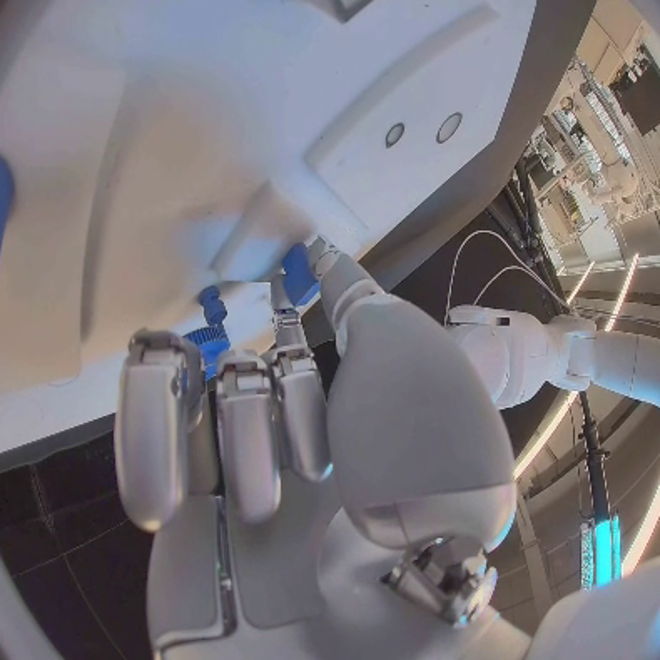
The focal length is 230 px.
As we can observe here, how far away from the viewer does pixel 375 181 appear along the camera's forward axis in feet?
0.424

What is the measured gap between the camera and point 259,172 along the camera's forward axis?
0.083 meters

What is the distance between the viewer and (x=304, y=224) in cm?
12.8

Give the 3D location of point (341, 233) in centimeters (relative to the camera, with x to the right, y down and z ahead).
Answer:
(0.9, -5.8, 16.4)

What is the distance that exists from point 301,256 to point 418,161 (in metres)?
0.100

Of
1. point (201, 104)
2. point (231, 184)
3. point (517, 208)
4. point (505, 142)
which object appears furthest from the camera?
point (517, 208)

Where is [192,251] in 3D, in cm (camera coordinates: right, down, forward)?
(-6.4, -2.9, 9.2)

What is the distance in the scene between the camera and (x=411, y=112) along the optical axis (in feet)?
0.293

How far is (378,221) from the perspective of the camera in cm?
18.9

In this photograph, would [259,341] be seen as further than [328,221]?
Yes

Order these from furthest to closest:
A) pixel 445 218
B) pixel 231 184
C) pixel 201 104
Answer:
pixel 445 218, pixel 231 184, pixel 201 104

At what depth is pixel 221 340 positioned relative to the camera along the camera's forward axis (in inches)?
6.73

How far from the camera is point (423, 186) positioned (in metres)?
0.175

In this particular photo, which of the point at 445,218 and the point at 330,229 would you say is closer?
the point at 330,229

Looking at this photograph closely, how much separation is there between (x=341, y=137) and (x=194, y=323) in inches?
5.19

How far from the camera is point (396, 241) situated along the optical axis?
28.3 cm

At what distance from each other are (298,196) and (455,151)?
143 mm

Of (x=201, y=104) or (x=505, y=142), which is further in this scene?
(x=505, y=142)

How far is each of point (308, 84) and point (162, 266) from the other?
86 millimetres

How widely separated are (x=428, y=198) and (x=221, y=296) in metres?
0.214

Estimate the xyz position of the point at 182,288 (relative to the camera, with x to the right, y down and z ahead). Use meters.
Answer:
(-0.080, -0.018, 0.107)

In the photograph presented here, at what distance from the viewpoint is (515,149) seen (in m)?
0.246

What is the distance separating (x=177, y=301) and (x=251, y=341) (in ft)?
0.466
